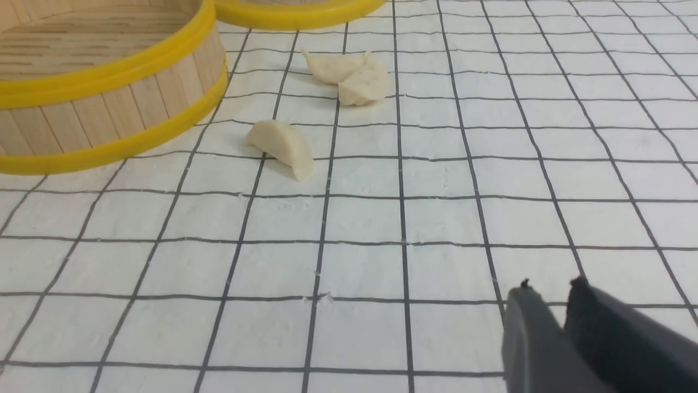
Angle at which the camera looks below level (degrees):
42°
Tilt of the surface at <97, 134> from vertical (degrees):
1°
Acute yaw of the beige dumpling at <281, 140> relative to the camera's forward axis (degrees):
46°
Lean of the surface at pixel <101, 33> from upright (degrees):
89°
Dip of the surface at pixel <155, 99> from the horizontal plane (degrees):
87°
